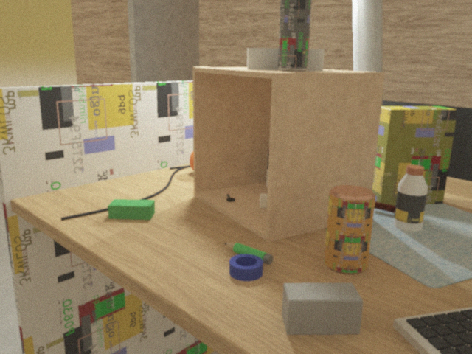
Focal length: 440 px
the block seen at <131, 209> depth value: 33.2in
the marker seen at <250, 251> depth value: 27.1in
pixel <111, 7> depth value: 204.4in
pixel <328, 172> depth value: 31.1in
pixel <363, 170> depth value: 33.0in
